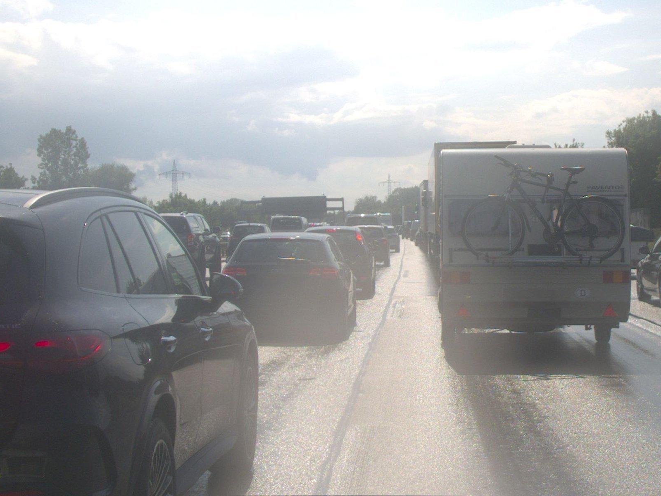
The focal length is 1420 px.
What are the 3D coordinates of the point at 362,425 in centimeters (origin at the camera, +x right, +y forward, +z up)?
(24, 1050, -131)

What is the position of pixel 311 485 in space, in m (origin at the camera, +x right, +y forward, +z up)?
(-0.11, 8.23, -1.37)

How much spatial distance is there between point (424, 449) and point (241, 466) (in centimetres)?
184

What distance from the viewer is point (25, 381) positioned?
458cm

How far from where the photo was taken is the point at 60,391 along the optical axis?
15.4 ft

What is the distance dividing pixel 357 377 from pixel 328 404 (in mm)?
2206

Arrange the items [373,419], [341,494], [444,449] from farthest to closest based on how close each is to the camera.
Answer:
[373,419] → [444,449] → [341,494]

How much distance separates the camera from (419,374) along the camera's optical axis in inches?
558

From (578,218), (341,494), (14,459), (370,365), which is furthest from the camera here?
(578,218)

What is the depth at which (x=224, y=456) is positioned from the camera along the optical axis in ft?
23.9

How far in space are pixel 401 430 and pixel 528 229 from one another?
19.6 feet

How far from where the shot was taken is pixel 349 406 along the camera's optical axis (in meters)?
11.6

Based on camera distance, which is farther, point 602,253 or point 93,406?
point 602,253

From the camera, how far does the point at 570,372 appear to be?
15319mm

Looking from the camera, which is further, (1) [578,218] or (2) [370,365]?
(1) [578,218]

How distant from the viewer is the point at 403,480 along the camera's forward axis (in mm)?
8151

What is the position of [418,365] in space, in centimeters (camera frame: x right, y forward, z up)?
(92, 1478, -121)

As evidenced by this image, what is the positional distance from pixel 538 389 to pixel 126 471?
1128 cm

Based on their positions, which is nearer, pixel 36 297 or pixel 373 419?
pixel 36 297

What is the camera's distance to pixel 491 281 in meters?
15.8

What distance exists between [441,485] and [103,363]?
3675 mm

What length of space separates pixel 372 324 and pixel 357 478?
1243 cm

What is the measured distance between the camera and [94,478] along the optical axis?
15.9 feet
